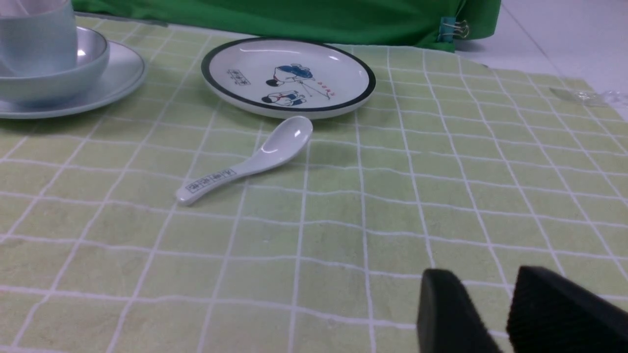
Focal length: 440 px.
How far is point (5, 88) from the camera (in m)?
0.36
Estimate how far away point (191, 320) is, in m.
0.26
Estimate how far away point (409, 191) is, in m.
0.38
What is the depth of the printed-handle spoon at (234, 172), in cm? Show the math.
True size ~ 12.5 cm
Endpoints: (185, 204), (312, 124)
Size in the image = sqrt((312 - 185)**2 + (204 - 124)**2) = 150 px
Distance from the camera = focal length * true size / size in the image = 440 * 12.5 / 150 = 36.7 cm
